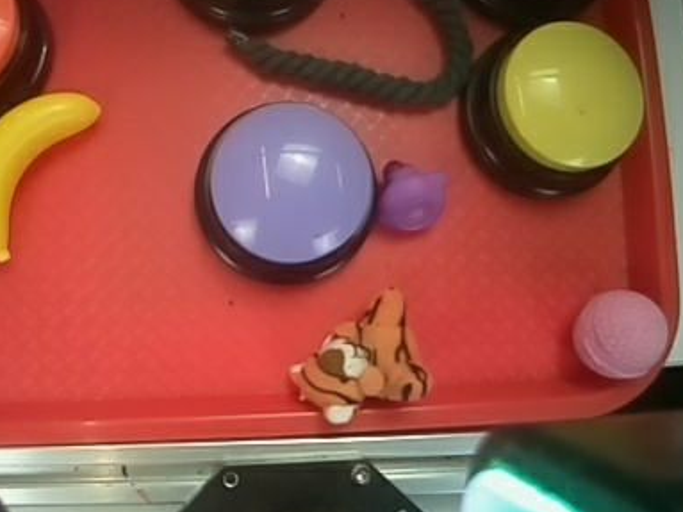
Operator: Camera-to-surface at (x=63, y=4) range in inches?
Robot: 11.2 in.
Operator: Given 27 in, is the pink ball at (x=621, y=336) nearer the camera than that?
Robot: Yes.
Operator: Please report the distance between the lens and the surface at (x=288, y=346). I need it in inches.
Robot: 11.0 in.
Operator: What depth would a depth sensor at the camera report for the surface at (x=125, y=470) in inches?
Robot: 10.1 in.
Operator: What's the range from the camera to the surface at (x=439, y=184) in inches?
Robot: 10.8 in.
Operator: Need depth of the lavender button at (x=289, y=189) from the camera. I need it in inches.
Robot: 10.0 in.
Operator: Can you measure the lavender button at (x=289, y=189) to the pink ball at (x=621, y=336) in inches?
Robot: 6.4 in.
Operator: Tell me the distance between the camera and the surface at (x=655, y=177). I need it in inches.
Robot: 12.0 in.
